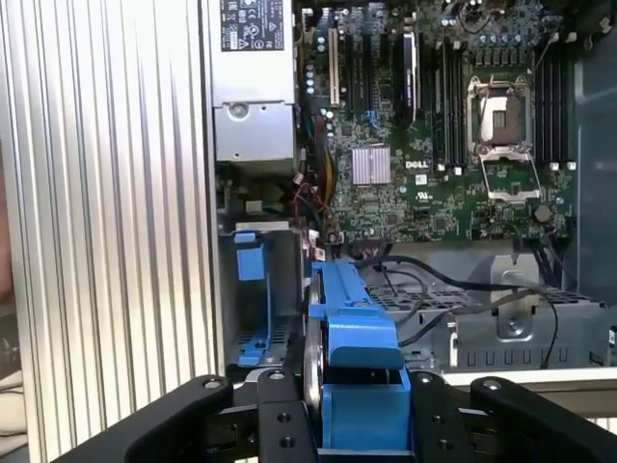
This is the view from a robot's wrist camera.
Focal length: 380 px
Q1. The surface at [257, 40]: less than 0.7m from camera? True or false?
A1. true

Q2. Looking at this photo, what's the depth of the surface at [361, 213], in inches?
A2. 17.9in

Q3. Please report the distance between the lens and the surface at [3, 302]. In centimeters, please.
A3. 49.1cm

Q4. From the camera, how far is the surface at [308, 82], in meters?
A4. 0.438m

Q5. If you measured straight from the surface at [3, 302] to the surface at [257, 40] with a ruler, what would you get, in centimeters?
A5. 47.7cm

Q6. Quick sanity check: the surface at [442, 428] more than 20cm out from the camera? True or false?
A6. false

